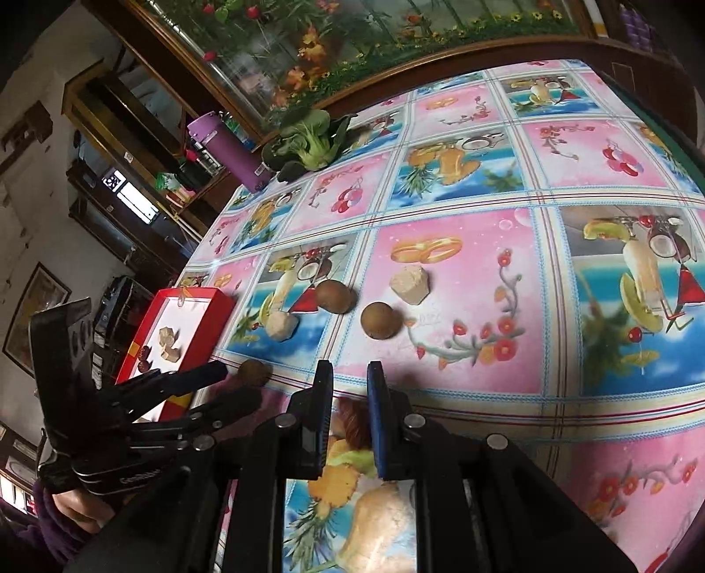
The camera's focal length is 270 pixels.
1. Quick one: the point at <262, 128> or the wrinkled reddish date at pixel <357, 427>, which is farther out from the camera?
the point at <262, 128>
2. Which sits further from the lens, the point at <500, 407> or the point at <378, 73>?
the point at <378, 73>
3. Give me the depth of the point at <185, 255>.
336.2 cm
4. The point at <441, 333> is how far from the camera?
14.1 cm
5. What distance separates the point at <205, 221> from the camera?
192.5 cm
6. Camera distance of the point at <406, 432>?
7.4 cm
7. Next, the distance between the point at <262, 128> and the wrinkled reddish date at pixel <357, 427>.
156.6 cm
